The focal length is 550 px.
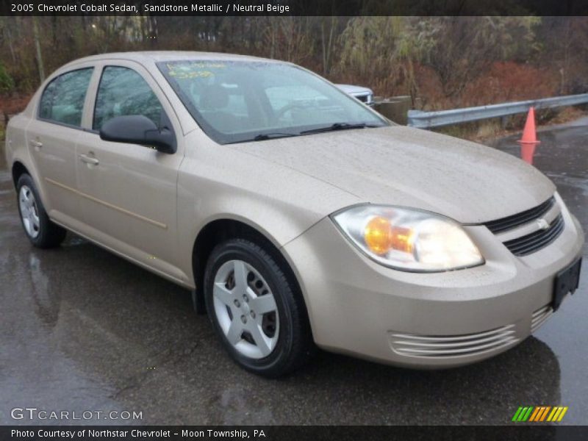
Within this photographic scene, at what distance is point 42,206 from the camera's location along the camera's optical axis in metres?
4.60

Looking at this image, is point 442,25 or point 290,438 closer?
point 290,438

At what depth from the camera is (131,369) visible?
2920mm

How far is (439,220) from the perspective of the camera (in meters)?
2.32

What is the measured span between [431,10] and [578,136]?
8.86 meters

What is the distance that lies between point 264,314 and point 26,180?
3.17 metres

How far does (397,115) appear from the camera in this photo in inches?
373

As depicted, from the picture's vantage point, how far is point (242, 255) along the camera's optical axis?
8.80 ft

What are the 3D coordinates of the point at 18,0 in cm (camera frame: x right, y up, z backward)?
(-816, 651, -1631)

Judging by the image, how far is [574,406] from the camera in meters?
2.55

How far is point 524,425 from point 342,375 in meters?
0.87

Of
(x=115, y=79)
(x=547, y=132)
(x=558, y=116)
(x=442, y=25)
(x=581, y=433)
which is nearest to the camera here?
(x=581, y=433)

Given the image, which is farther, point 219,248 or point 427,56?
point 427,56

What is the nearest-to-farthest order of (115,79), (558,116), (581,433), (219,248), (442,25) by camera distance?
(581,433) → (219,248) → (115,79) → (558,116) → (442,25)

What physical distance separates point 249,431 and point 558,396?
57.9 inches

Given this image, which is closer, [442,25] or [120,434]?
[120,434]

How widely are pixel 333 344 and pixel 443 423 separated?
615mm

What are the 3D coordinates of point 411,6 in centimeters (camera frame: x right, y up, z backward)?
(379, 692, -1783)

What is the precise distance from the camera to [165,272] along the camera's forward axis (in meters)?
3.27

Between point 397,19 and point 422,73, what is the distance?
87.4 inches

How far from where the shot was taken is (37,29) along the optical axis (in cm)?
1583

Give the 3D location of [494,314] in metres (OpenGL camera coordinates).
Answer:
(0.82, -0.39, -2.26)

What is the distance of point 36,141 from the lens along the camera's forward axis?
4.48 m
